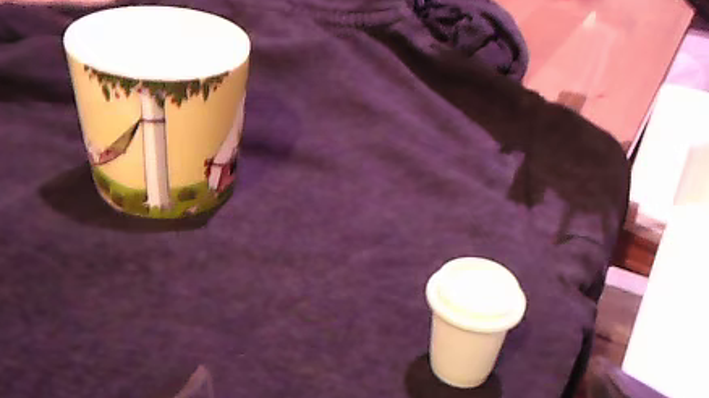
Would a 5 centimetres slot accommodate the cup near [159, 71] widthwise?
no
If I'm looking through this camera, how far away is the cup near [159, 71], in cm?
That's 32 centimetres.
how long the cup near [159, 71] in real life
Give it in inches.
It's 4 inches long.
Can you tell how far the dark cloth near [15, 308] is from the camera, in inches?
About 12 inches from the camera.
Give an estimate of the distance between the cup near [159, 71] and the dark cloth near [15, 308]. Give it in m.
My estimate is 0.12 metres.
